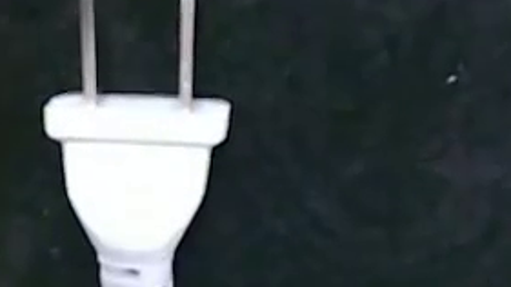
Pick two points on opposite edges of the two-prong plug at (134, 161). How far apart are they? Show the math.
Physical span ≈ 2.1 cm
Opposite edges: (58, 143), (208, 180)
Apparent span = sqrt((208 - 58)^2 + (180 - 143)^2) = 154 px
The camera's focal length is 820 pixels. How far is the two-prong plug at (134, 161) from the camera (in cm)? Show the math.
Distance = focal length * physical span / apparent span = 820 * 2.1 / 154 = 11.2 cm
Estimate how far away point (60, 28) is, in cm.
11.2
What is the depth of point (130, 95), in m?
0.115
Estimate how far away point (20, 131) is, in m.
0.118
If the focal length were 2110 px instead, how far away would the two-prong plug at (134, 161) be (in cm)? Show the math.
Distance = focal length * physical span / apparent span = 2110 * 2.1 / 154 = 28.8 cm
